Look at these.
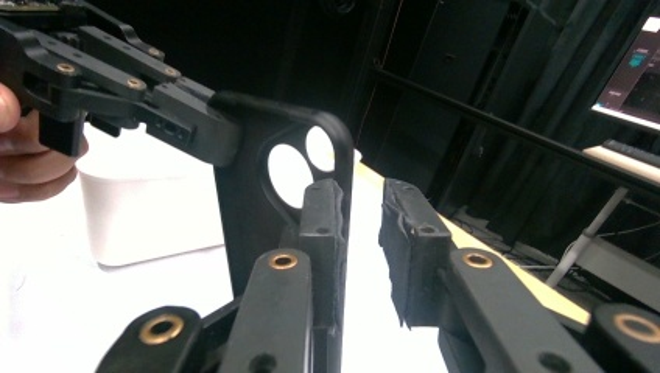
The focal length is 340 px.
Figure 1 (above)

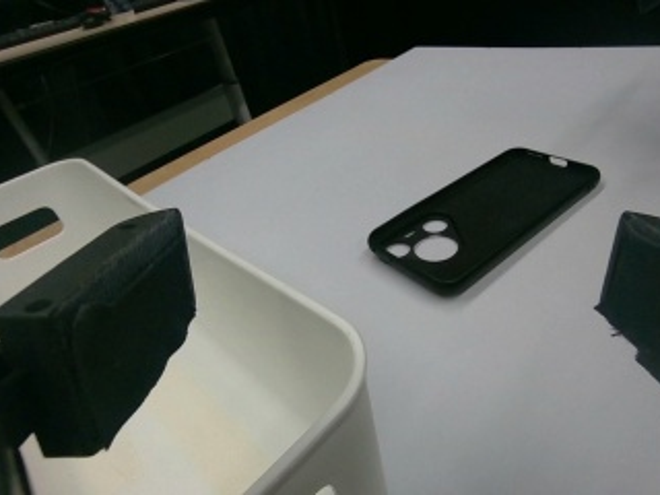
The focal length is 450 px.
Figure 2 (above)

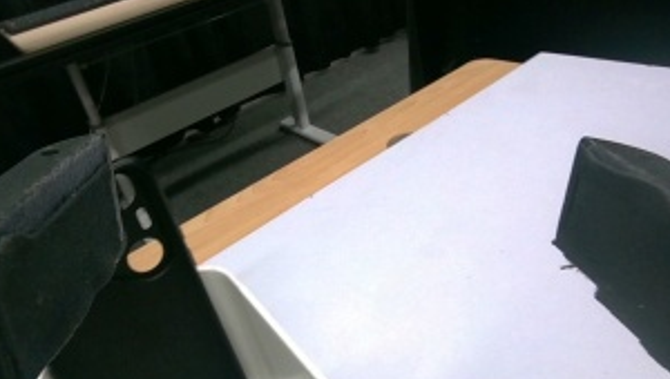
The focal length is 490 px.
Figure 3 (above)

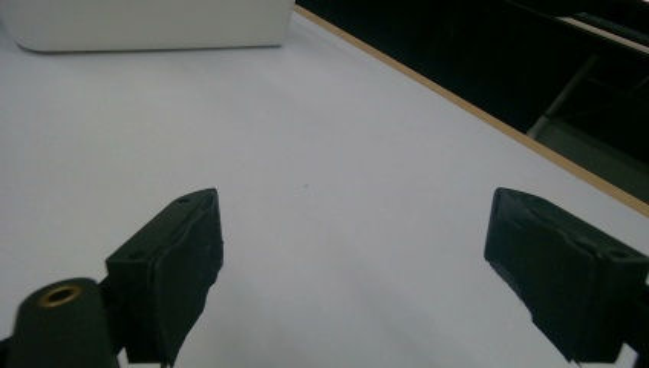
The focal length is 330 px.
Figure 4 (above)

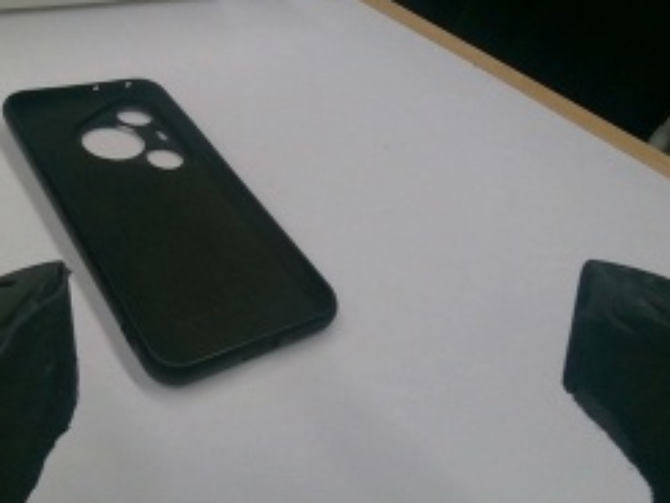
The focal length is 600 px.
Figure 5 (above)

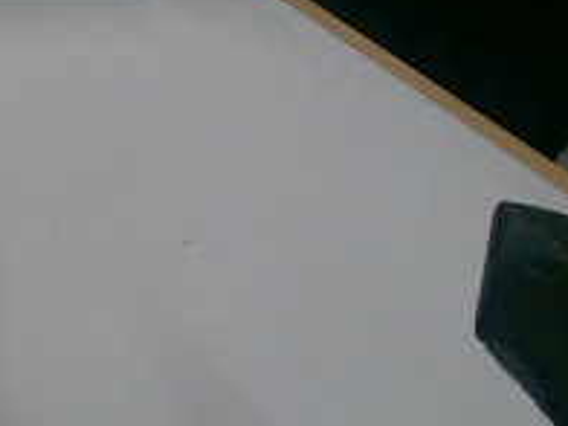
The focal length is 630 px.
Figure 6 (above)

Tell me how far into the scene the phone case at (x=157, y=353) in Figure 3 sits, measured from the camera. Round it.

24 cm

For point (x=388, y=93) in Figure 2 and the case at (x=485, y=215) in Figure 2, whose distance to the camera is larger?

point (x=388, y=93) in Figure 2

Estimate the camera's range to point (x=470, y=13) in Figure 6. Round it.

177 cm

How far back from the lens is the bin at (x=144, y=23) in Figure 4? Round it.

30 cm

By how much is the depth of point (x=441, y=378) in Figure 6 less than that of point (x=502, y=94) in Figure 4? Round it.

148 cm

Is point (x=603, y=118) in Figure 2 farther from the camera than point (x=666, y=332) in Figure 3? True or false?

true

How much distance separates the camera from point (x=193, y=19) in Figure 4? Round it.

32 cm

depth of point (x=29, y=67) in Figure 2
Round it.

99 cm

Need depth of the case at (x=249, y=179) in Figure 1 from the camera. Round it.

16 cm

